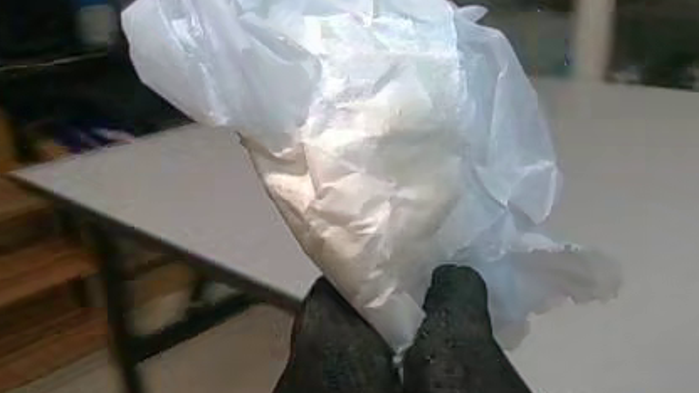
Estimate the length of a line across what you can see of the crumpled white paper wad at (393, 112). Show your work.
True span ~ 4.0 cm
Edge pixels: (283, 216), (487, 26)
Span in the image = sqrt((487 - 283)**2 + (216 - 26)**2) = 279 px
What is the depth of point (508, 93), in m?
0.100
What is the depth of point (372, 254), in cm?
8.5
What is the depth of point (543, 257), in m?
0.108
